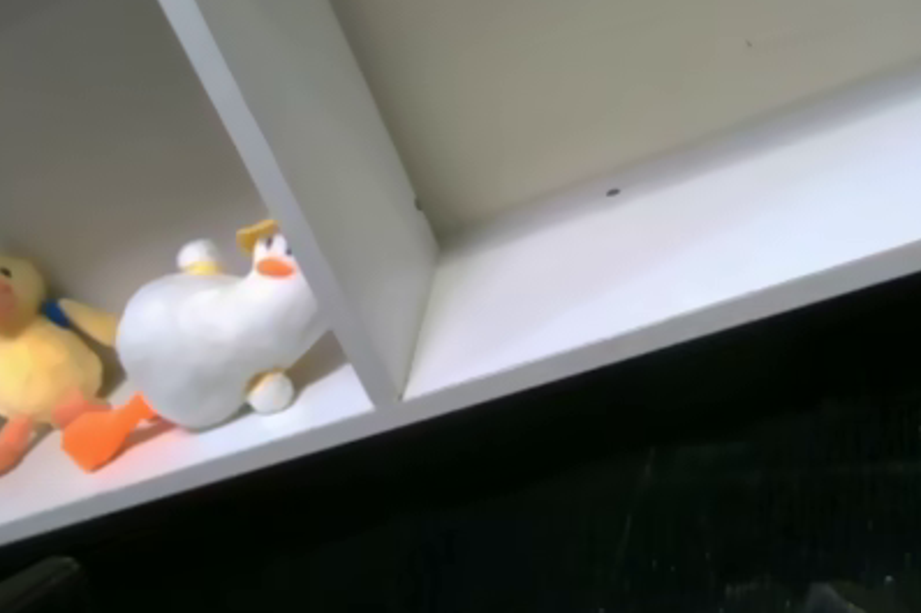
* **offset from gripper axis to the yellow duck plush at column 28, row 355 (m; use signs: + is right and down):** (-0.264, 0.147)
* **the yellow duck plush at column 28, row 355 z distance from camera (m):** 0.456
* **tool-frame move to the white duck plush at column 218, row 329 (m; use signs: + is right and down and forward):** (-0.114, 0.086, 0.239)
